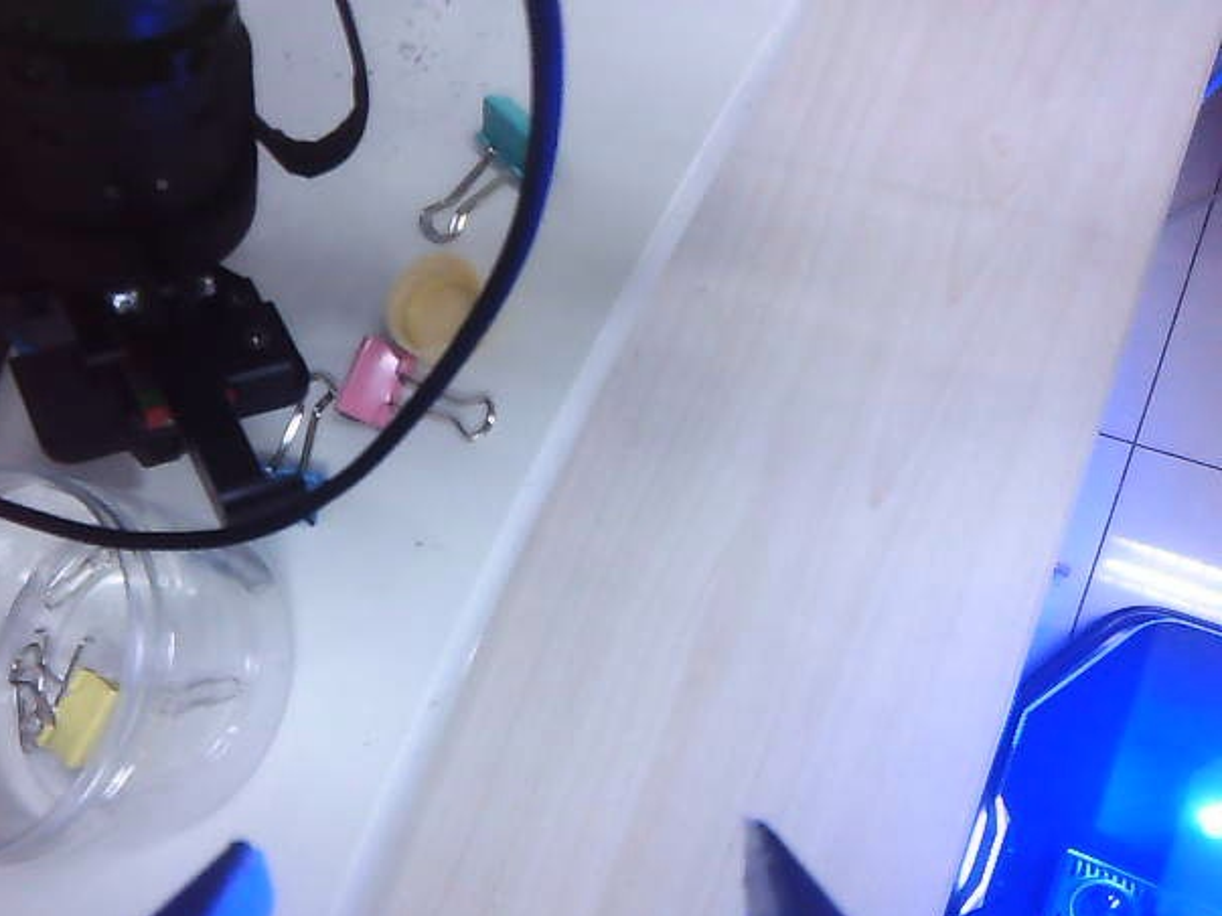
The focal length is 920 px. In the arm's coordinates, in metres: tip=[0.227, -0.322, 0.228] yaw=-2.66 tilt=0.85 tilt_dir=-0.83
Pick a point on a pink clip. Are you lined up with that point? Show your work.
Pink clip: pixel (373, 390)
Spot straight below the gripper: (750, 811)
Error right in the image ≈ -0.103 m
Error up in the image ≈ 0.123 m
Image right, in the arm's axes = (cos(yaw), sin(yaw)) = (cos(-2.66), sin(-2.66)) = (-0.886, -0.463)
Image up, in the arm's axes = (-sin(yaw), cos(yaw)) = (0.463, -0.886)
Move = error right × image right + error up × image up = -0.103 × (-0.886, -0.463) + 0.123 × (0.463, -0.886) = (0.148, -0.061) m
Target = tip + move = (0.227, -0.322) + (0.148, -0.061) = (0.375, -0.383) m
Length of the move = √(0.148² + (-0.061)²) = 0.160 m
Lined up (within 0.02 m)? 0.160 ≥ 0.02, so no
